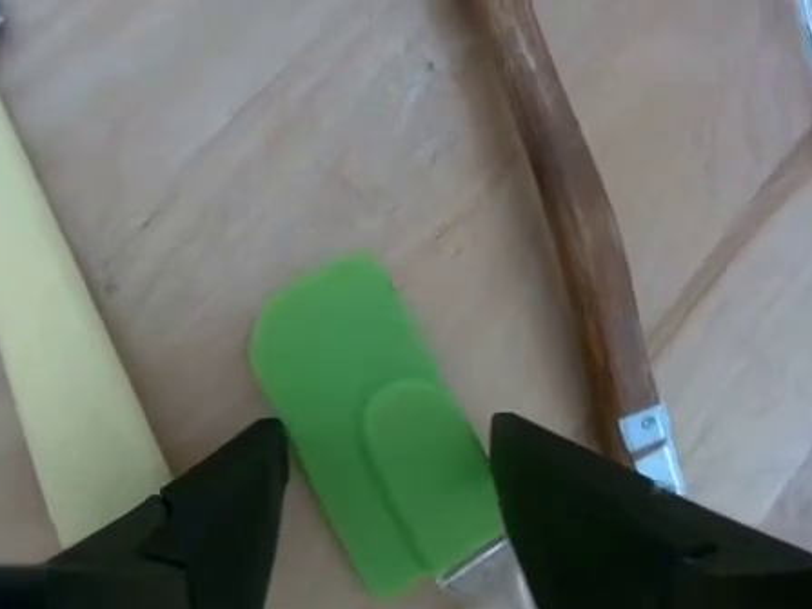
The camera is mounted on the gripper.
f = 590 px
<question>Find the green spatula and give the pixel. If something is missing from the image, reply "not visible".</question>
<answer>366,439</answer>
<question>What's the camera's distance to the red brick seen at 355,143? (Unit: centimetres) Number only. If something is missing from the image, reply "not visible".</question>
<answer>not visible</answer>
